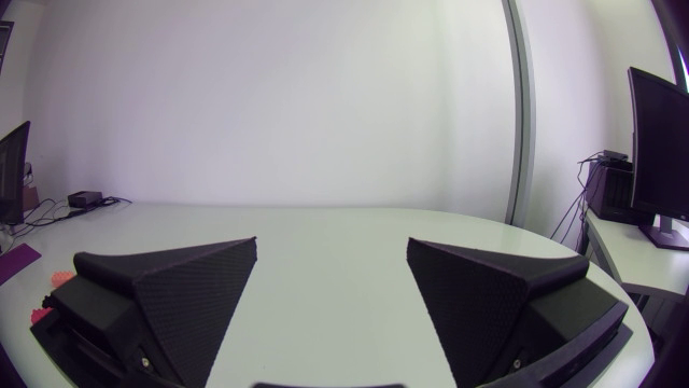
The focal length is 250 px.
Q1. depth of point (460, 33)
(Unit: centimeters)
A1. Roughly 68.4 cm.

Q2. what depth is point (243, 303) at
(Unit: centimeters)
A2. Somewhere near 32.3 cm.

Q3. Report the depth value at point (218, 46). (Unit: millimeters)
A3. Maybe 689 mm.

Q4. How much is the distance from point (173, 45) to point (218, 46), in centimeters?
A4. 21.3 cm or so.

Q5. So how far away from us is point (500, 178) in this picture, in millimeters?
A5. Depth: 794 mm.

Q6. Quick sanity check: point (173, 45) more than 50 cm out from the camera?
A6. Yes.

